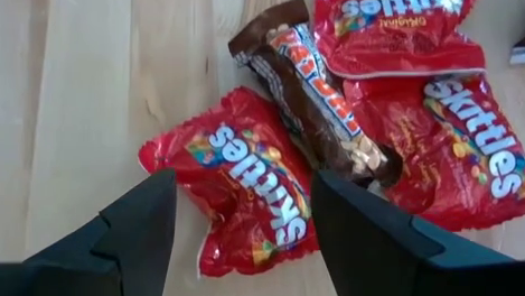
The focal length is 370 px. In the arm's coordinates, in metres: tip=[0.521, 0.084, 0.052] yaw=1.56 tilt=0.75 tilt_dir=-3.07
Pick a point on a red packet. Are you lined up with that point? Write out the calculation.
Red packet: at (231, 151)
Where the gripper would land, going straight down: (251, 205)
Gap right in the picture ≈ -0.007 m
Gap up in the picture ≈ 0.021 m
Picture right, in the arm's axes = (cos(yaw), sin(yaw)) = (cos(1.56), sin(1.56)) = (0.011, 1.000)
Picture up, in the arm's axes = (-sin(yaw), cos(yaw)) = (-1.000, 0.011)
Move = gap right × picture right + gap up × picture up = -0.007 × (0.011, 1.000) + 0.021 × (-1.000, 0.011) = (-0.021, -0.007) m
New position = tip + move = (0.521, 0.084) + (-0.021, -0.007) = (0.500, 0.077) m
Distance to move = √((-0.021)² + (-0.007)²) = 0.022 m
Lined up (within 0.02 m)? 0.022 ≥ 0.02, so no
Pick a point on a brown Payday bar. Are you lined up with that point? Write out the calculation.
Brown Payday bar: at (272, 46)
Where the gripper would land, going straight down: (251, 205)
Gap right in the picture ≈ 0.011 m
Gap up in the picture ≈ 0.069 m
Picture right, in the arm's axes = (cos(yaw), sin(yaw)) = (cos(1.56), sin(1.56)) = (0.011, 1.000)
Picture up, in the arm's axes = (-sin(yaw), cos(yaw)) = (-1.000, 0.011)
Move = gap right × picture right + gap up × picture up = 0.011 × (0.011, 1.000) + 0.069 × (-1.000, 0.011) = (-0.069, 0.012) m
New position = tip + move = (0.521, 0.084) + (-0.069, 0.012) = (0.452, 0.096) m
Distance to move = √((-0.069)² + 0.012²) = 0.070 m
Lined up (within 0.02 m)? 0.070 ≥ 0.02, so no
